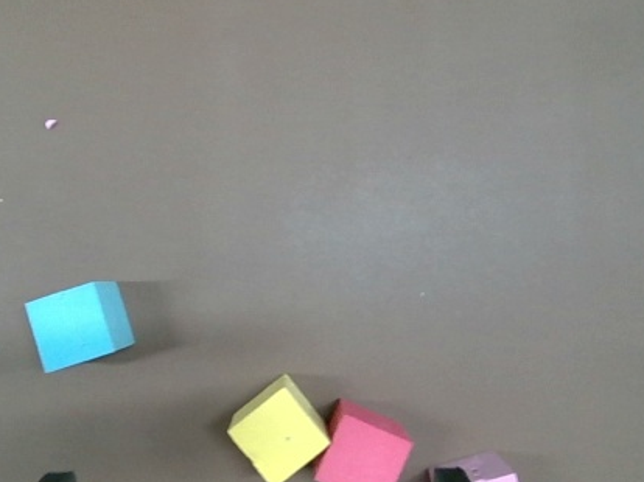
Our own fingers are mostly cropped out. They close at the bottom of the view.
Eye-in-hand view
The picture puts the sky blue block at (81, 324) at a depth of 47.9 cm.
The gap from the gripper tips to the purple block at (492, 476) is around 37.5 cm.
Compared with the fingertips, the sky blue block at (81, 324) sits off to the side by 15.8 cm to the left.
